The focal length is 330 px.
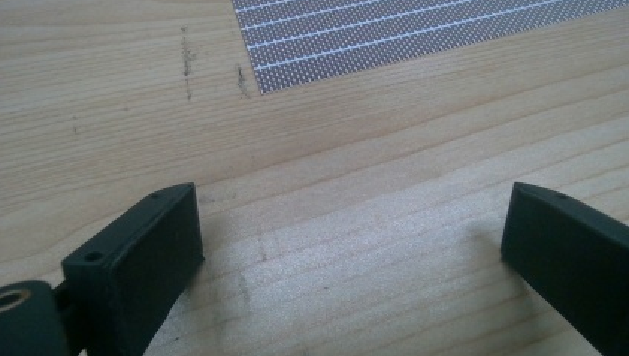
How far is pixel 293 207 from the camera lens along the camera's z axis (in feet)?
0.357

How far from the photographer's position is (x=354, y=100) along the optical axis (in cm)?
12.7

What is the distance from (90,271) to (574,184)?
139mm

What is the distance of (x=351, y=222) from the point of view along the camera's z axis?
0.106 metres

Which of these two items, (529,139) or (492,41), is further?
(492,41)

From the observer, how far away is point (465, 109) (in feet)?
0.408

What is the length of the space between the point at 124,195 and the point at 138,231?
57 millimetres

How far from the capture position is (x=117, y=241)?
61 mm

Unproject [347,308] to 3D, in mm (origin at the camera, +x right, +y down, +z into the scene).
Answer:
(10, 38, 95)

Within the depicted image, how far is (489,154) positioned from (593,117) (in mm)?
46

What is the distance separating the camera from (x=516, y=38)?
0.140m

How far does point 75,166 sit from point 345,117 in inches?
3.98

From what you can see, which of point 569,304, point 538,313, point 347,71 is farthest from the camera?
point 347,71

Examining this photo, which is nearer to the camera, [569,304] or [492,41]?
[569,304]

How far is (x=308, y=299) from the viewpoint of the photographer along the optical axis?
96 mm

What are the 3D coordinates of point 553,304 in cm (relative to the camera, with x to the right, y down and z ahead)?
(5.5, 2.9, 7.4)

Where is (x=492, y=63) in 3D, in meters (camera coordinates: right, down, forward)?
(0.074, -0.048, 0.134)

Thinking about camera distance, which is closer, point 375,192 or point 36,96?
point 375,192

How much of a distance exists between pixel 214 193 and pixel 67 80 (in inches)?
3.42

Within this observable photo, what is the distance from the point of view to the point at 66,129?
0.125 meters

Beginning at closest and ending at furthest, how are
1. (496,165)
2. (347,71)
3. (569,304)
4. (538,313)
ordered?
(569,304) < (538,313) < (496,165) < (347,71)

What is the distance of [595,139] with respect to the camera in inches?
4.61

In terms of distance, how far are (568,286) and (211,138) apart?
0.373 ft
